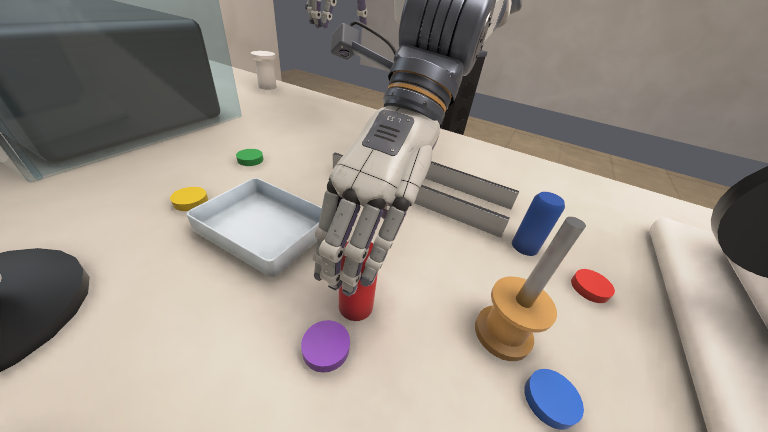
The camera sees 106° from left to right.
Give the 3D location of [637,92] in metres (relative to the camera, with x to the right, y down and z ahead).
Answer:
(2.878, -1.402, 3.331)

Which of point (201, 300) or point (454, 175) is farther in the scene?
point (454, 175)

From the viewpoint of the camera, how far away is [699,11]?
282.4cm

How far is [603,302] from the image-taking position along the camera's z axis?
417mm

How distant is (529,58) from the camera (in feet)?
12.02

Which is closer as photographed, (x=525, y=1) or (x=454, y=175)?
(x=454, y=175)

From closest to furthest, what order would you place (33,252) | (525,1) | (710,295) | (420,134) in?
(420,134), (33,252), (710,295), (525,1)

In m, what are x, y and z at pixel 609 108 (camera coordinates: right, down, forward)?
(2.709, -1.292, 3.525)

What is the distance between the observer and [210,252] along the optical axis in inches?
16.42

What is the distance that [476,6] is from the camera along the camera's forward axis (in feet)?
0.77

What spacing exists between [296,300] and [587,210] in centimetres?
59.3

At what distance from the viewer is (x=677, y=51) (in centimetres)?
302.4

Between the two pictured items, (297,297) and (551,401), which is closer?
(551,401)

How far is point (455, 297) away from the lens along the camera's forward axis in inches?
15.71

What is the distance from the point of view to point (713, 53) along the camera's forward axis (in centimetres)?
291.3

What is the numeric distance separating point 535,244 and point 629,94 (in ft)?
13.61

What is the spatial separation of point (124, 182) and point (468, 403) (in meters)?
0.64

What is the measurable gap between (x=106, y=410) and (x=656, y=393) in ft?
1.82

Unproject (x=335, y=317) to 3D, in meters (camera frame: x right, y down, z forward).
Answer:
(-0.059, 0.124, 0.357)

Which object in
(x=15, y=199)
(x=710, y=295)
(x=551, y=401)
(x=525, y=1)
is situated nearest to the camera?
(x=551, y=401)

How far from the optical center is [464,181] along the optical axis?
1.960 feet

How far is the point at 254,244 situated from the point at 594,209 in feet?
2.16

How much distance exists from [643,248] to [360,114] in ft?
2.48
